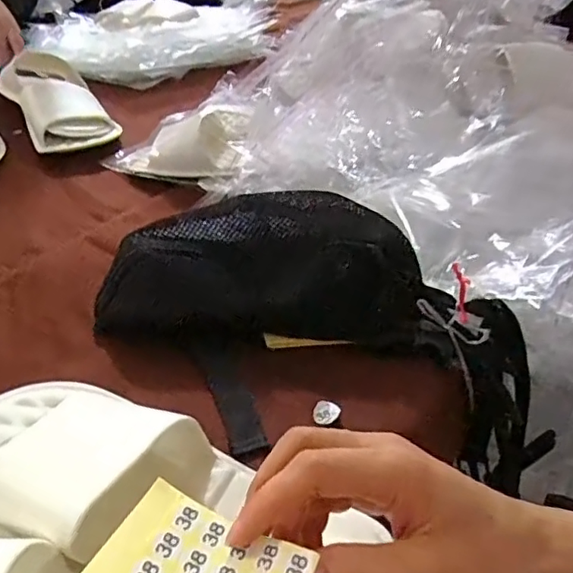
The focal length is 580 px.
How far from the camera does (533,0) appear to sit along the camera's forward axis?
3.620 feet

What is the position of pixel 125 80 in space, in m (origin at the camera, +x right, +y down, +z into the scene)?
(-0.267, -0.342, 0.959)

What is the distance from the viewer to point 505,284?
1.615ft

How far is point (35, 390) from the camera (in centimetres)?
40.7

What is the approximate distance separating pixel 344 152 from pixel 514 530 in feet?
1.472

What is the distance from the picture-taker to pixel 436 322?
48.4 centimetres

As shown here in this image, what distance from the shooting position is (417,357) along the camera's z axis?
0.479m

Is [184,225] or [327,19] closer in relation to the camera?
[184,225]

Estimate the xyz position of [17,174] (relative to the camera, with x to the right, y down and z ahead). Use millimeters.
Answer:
(-316, -132, 683)

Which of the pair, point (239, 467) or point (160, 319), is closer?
point (239, 467)

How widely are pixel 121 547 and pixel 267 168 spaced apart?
0.441 meters

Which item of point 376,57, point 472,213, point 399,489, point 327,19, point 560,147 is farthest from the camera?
point 327,19

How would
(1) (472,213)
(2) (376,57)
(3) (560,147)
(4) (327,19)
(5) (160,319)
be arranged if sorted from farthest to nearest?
(4) (327,19), (2) (376,57), (3) (560,147), (1) (472,213), (5) (160,319)

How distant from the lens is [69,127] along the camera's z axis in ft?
2.405

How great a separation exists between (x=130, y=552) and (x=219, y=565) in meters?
0.037

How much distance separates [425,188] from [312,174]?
119 mm

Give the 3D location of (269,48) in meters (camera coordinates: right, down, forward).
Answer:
(-0.034, -0.459, 1.108)

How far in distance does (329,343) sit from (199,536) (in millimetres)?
244

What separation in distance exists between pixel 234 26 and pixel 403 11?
37.6 centimetres

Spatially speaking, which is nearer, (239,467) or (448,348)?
(239,467)

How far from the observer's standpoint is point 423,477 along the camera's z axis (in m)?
0.255

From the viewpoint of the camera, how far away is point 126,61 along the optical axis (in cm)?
91.9

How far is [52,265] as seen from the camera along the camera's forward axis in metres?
0.547
